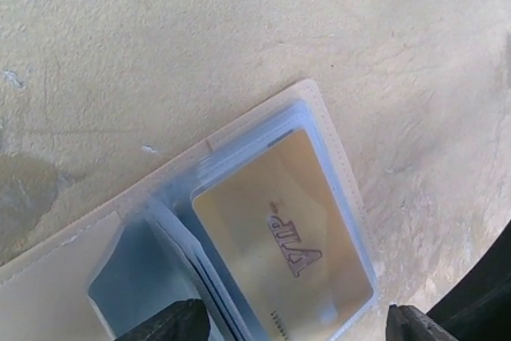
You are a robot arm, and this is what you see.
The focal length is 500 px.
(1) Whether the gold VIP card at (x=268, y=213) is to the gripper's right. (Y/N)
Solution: N.
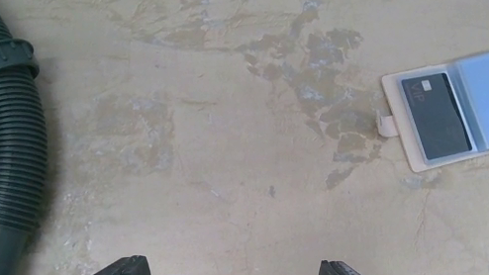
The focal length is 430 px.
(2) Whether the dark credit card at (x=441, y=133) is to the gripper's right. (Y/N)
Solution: Y.
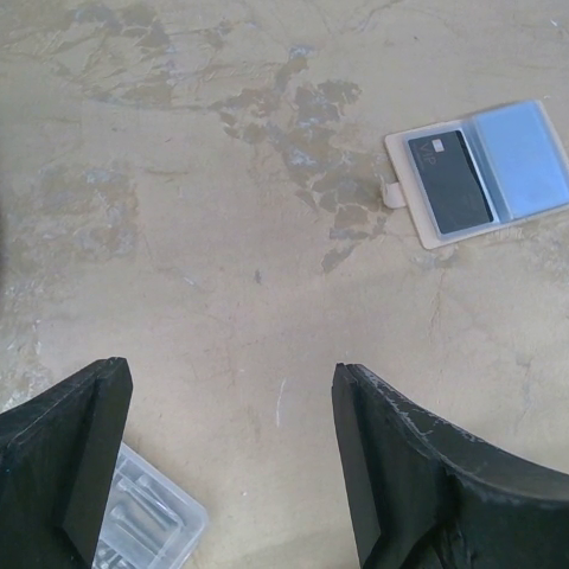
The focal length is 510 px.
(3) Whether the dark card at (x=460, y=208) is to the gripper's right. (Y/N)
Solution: Y.
